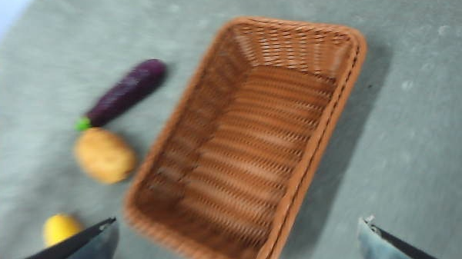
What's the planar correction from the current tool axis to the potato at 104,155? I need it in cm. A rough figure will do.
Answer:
It's 18 cm to the left and 8 cm down in the gripper's frame.
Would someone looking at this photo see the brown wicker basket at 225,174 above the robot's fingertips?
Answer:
Yes.
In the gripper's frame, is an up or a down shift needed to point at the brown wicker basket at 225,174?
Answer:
It's down.
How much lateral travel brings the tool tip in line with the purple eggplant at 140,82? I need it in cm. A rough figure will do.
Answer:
Approximately 15 cm to the left.
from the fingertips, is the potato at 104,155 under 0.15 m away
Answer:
no
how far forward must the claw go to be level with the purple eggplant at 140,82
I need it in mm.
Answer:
About 400 mm along the axis.
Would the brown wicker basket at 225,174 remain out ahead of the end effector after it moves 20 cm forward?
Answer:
yes
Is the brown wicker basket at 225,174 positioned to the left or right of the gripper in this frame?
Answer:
It's left for the brown wicker basket at 225,174.
